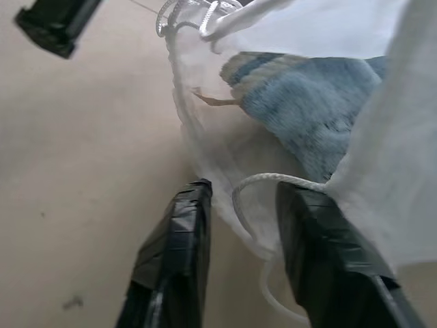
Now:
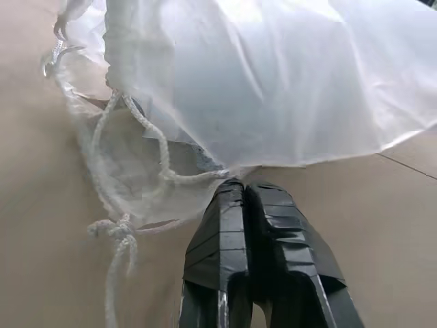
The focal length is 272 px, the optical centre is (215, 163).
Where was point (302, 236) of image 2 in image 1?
on the gripper
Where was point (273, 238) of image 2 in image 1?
on the gripper
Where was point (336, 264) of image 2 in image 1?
on the gripper
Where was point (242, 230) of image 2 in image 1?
on the gripper
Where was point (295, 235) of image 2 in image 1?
on the gripper
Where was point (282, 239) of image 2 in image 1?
on the gripper
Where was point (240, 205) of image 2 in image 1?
on the gripper
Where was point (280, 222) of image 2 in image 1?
on the gripper
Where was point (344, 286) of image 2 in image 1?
on the gripper
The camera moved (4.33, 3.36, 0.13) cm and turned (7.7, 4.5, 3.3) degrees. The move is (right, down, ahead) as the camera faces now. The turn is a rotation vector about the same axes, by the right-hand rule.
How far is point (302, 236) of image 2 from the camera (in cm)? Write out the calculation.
Match in image 1: it moves with the camera, so can't triangulate
Depth by eye: about 6.2 cm
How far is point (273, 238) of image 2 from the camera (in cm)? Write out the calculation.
Match in image 1: it moves with the camera, so can't triangulate
Depth by eye: about 6.2 cm
